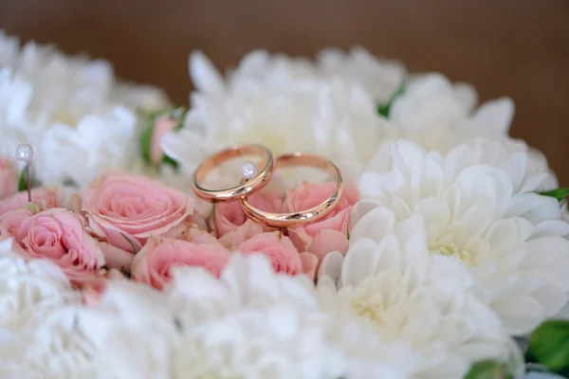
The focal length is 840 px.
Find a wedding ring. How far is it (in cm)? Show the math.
Position in the image: (304, 213)
Edges: (259, 223), (337, 167)
Span in the image = √((337 − 259)² + (223 − 167)²) = 96 px
Physical span ≈ 2.2 cm
Depth = focal length × physical span ÷ span in the image = 840 × 2.2 ÷ 96 = 19.3 cm
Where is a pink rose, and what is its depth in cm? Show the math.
Position in the image: (131, 213)
Edges: (87, 222), (192, 200)
Span in the image = √((192 − 87)² + (222 − 200)²) = 107 px
Physical span ≈ 2.4 cm
Depth = focal length × physical span ÷ span in the image = 840 × 2.4 ÷ 107 = 18.8 cm
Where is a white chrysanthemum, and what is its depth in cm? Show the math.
Position in the image: (278, 113)
Edges: (191, 109), (386, 122)
Span in the image = √((386 − 191)² + (122 − 109)²) = 195 px
Physical span ≈ 5.4 cm
Depth = focal length × physical span ÷ span in the image = 840 × 5.4 ÷ 195 = 23.3 cm
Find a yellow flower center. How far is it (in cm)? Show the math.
Position in the image: (452, 252)
Edges: (431, 245), (473, 259)
Span in the image = √((473 − 431)² + (259 − 245)²) = 44 px
Physical span ≈ 1.0 cm
Depth = focal length × physical span ÷ span in the image = 840 × 1.0 ÷ 44 = 19.1 cm
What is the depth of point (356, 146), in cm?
22.0
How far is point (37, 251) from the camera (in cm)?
17.9
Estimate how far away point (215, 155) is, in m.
0.220
